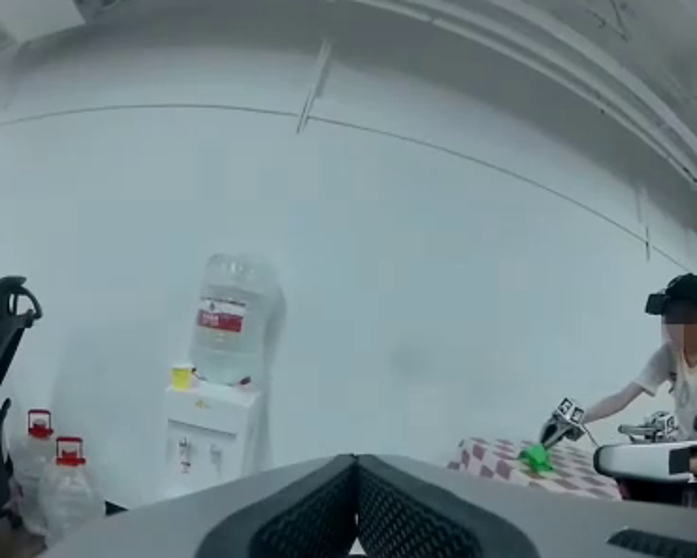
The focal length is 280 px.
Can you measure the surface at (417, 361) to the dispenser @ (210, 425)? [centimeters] 85.6 cm
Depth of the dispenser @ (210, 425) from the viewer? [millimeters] 773 mm
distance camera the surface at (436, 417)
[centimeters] 113.9 cm
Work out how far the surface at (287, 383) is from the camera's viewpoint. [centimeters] 110.3 cm
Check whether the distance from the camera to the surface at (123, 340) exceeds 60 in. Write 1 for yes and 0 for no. 0
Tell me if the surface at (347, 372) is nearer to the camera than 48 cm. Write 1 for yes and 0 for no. 0
